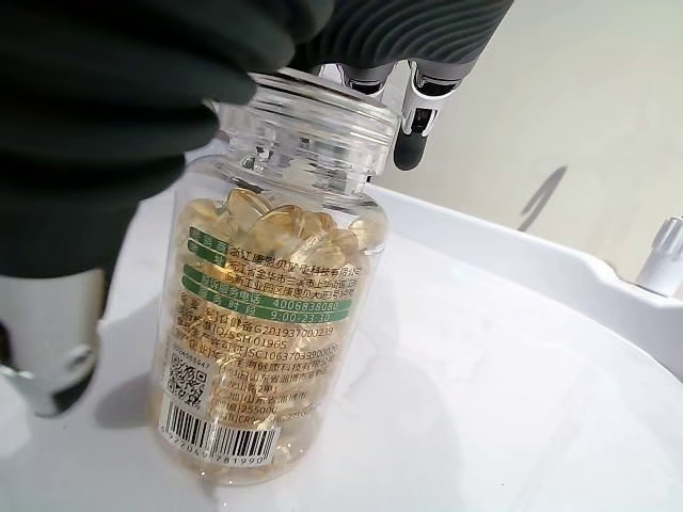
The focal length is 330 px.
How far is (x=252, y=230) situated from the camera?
0.071 m

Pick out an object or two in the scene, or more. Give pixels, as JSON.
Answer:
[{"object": "bottle", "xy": [268, 321]}]
